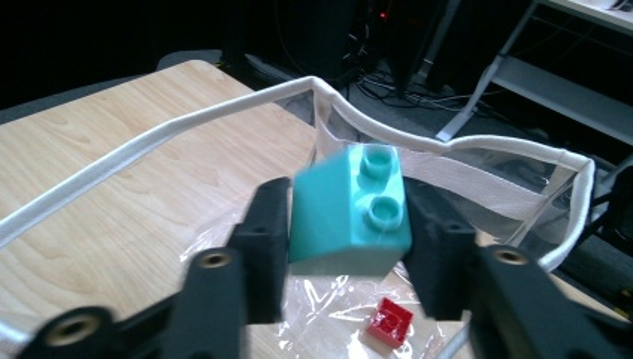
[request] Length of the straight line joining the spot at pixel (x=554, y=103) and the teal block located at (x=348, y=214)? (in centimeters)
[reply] Roughly 193.4 centimeters in a straight line.
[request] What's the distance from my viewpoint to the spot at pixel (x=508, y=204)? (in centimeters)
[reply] Approximately 23.2 centimeters.
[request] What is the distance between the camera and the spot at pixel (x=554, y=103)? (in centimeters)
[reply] About 157.8 centimeters.
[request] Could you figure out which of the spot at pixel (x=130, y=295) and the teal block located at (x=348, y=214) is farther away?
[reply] The spot at pixel (x=130, y=295), by depth.
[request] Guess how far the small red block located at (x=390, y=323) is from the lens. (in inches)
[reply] I'd estimate 11.6 inches.
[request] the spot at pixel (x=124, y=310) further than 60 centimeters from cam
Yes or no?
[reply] no
